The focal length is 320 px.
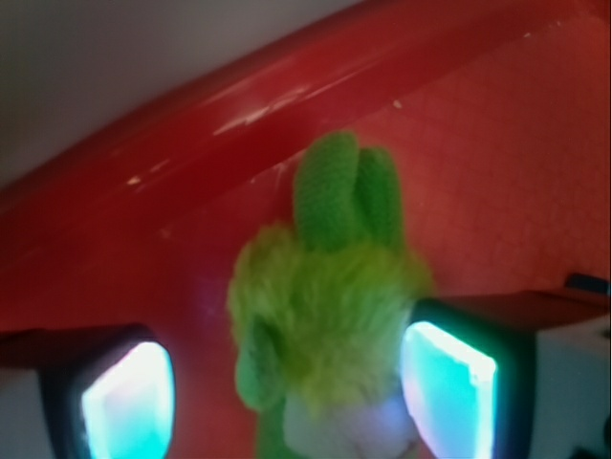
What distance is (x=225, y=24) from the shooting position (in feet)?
0.25

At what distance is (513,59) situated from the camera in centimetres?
8.3

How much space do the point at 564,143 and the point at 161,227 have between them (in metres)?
0.12

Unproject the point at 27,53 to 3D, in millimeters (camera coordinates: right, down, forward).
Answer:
(-65, -44, 69)

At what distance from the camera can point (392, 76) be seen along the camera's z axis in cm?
7.5

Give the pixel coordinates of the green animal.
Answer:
(326,326)

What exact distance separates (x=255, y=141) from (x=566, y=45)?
101 mm

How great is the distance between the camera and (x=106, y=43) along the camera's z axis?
0.236ft

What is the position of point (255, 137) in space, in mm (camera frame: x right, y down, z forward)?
(-8, -22, 73)

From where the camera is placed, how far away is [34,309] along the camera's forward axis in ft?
0.24

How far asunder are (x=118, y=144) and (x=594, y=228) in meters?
0.14

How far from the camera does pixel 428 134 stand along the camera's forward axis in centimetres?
8.1

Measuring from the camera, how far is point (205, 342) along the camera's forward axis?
0.08 metres

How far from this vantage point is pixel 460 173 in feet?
0.27
